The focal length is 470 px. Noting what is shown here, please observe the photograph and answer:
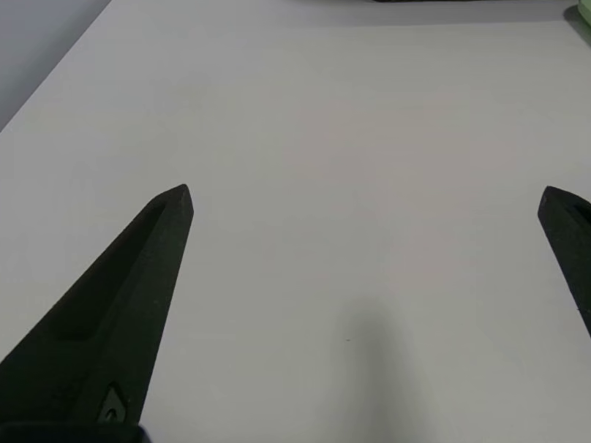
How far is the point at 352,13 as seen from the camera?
0.415 meters

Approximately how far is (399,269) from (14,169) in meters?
0.239

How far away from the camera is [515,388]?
0.172m

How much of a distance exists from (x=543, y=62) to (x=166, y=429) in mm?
338

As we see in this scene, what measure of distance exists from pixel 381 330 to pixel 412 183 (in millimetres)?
94

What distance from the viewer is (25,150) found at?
0.308 metres

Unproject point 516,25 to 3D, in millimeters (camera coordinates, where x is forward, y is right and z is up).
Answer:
(378, 185, 165)

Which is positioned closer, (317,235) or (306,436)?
(306,436)

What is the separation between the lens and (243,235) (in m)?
0.240

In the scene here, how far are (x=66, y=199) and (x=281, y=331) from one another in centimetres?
15.3

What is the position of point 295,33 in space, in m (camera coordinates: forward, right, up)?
(0.395, 0.000, 0.159)

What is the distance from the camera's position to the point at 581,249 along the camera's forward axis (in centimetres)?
9.9

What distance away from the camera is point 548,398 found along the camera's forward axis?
168mm

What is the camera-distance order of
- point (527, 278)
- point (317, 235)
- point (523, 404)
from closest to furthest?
point (523, 404), point (527, 278), point (317, 235)

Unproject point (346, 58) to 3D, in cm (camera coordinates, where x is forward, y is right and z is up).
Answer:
(35.8, 4.0, 12.6)

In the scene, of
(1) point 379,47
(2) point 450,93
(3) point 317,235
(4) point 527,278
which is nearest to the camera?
(4) point 527,278

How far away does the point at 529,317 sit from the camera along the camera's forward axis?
19.1 centimetres

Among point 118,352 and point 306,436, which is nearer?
point 118,352

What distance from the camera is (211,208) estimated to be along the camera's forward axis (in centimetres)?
25.5

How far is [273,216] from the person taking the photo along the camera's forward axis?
0.809 feet

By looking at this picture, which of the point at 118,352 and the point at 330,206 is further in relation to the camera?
the point at 330,206

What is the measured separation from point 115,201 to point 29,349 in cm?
20.4

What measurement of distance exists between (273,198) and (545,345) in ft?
0.485
